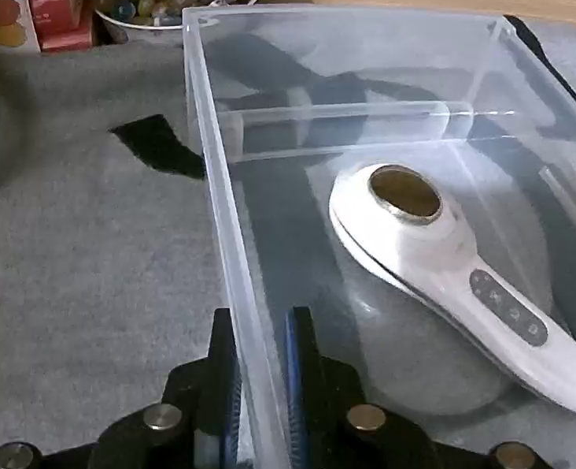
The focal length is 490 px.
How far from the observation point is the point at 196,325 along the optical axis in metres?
0.184

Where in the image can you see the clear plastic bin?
[421,39]

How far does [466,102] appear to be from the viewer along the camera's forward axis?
0.254 meters

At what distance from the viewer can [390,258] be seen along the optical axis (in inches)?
6.91

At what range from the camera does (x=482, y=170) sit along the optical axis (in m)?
0.252

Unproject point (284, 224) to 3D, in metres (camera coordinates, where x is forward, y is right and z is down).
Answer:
(0.218, -0.002, -0.005)

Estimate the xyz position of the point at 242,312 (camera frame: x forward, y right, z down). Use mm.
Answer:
(107, -10, 17)

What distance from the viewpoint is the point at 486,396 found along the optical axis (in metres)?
0.176

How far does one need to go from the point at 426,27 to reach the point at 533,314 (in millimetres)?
140

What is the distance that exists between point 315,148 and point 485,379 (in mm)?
141

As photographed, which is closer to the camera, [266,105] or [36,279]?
[36,279]

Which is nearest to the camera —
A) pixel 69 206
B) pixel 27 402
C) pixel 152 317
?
pixel 27 402

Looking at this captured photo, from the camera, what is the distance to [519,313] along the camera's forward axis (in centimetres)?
17.5

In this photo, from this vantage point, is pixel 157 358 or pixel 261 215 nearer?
pixel 157 358

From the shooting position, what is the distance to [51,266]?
19.0 cm

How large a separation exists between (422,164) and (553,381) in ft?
0.436

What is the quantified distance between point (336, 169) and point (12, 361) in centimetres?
17.5

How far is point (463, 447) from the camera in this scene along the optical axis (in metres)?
0.163
